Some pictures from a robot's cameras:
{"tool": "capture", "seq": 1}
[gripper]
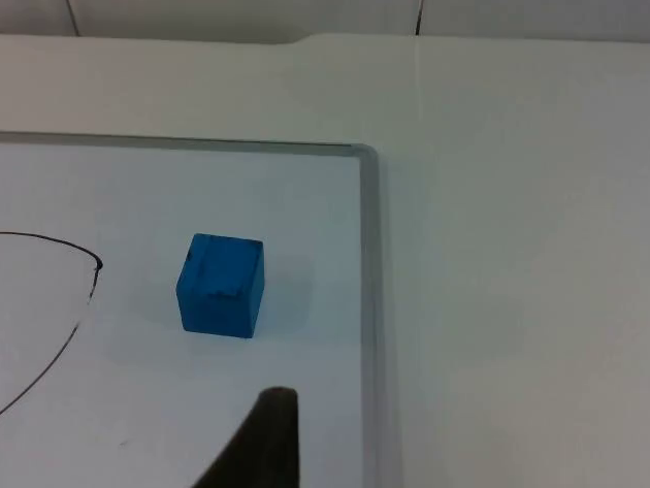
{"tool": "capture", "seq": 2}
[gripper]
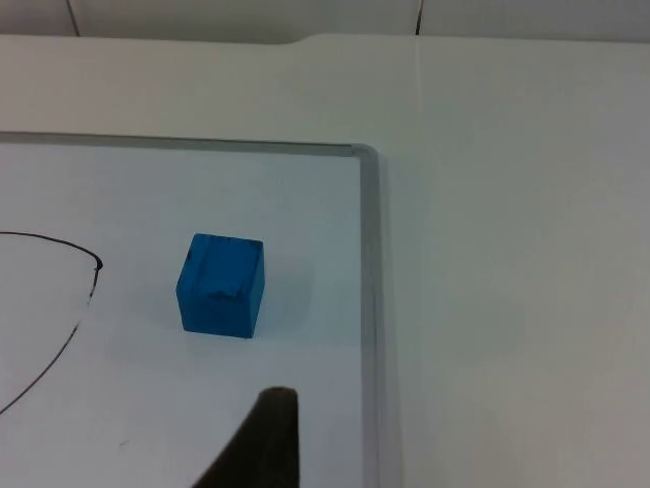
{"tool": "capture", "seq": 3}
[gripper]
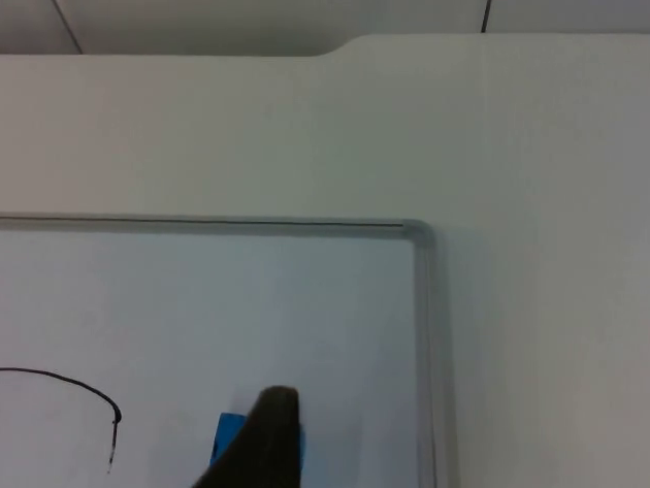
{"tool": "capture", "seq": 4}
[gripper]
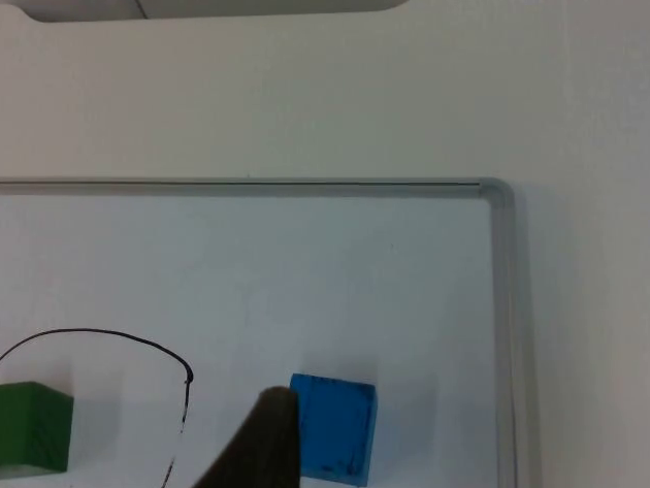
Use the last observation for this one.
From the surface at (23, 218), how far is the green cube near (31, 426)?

approx. 19.8 centimetres

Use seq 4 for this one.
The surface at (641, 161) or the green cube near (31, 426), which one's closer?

the green cube near (31, 426)

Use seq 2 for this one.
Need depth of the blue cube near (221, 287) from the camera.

approx. 41.0 centimetres

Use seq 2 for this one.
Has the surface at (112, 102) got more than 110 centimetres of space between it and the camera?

no

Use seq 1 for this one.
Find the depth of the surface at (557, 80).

approx. 68.1 centimetres

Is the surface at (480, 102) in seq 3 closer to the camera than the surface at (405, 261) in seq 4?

no

